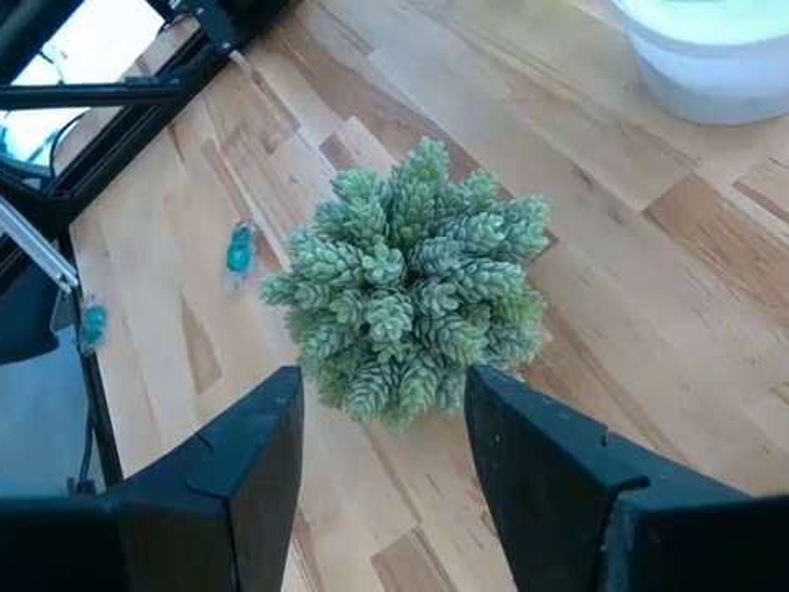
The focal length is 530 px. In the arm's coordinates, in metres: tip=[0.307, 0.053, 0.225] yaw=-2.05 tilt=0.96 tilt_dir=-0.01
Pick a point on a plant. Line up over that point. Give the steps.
Plant: at (406, 295)
Going straight down, the gripper lands at: (593, 495)
Error right in the image: about -0.047 m
Error up in the image: about 0.080 m
Image right, in the arm's axes = (cos(yaw), sin(yaw)) = (cos(-2.05), sin(-2.05)) = (-0.461, -0.887)
Image up, in the arm's axes = (-sin(yaw), cos(yaw)) = (0.887, -0.461)
Move = error right * image right + error up * image up = -0.047 * (-0.461, -0.887) + 0.080 * (0.887, -0.461) = (0.093, 0.005) m
Target = tip + move = (0.307, 0.053) + (0.093, 0.005) = (0.400, 0.058) m
Distance to move = sqrt(0.093^2 + 0.005^2) = 0.093 m
Lined up before moving (within 0.02 m)? 0.093 >= 0.02, so no
